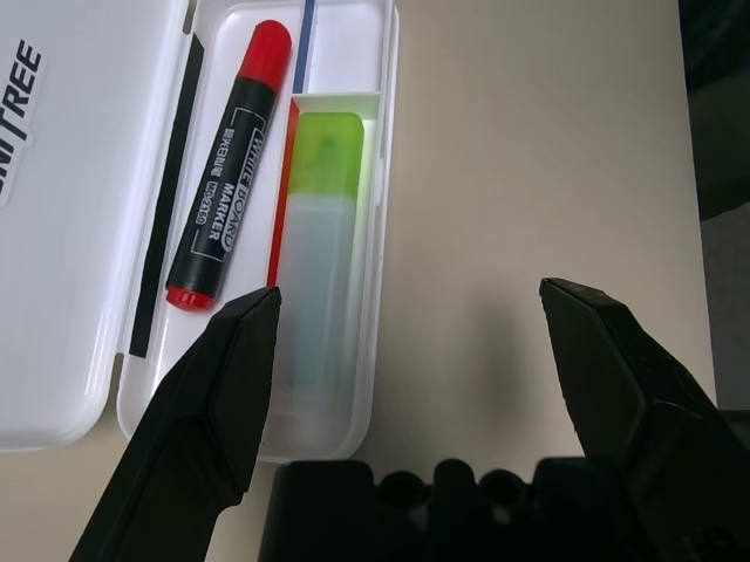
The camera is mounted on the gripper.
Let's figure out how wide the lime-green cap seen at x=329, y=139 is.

2.5 cm

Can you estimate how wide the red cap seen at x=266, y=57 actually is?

1.7 cm

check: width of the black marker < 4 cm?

yes

